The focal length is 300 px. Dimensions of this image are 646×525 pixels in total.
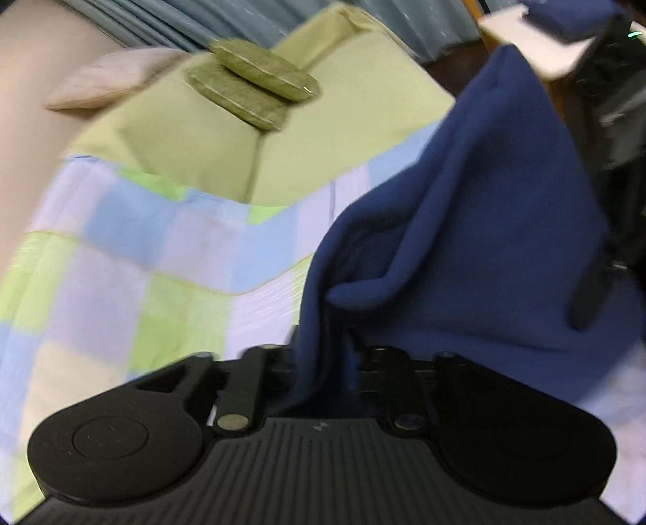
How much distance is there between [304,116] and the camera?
32.12 inches

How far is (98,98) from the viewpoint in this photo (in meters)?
0.635

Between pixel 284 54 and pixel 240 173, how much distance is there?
0.657 m

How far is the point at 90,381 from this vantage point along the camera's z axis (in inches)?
12.42

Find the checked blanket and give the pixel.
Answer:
[141, 250]

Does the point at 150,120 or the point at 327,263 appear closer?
the point at 327,263

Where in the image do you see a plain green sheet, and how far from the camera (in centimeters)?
(343,133), 62.8 centimeters

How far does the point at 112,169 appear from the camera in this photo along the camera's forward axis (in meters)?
0.474

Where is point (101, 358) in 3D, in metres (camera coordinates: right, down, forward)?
(-0.334, 0.147, 0.346)

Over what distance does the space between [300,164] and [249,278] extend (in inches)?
11.76

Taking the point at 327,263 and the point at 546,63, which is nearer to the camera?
the point at 327,263

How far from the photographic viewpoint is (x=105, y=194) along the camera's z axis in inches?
17.67

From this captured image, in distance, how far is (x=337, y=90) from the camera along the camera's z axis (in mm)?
768

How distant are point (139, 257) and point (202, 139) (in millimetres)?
412

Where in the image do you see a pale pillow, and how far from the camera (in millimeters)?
(105, 79), 641 millimeters

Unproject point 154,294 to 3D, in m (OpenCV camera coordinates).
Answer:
(-0.289, 0.059, 0.459)

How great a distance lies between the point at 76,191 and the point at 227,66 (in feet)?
2.001

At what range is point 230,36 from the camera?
42.14 inches

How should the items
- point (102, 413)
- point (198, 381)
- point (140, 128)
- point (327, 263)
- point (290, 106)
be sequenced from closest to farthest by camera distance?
point (102, 413) → point (198, 381) → point (327, 263) → point (140, 128) → point (290, 106)

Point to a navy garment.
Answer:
[484, 225]

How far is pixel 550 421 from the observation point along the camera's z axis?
0.049 metres
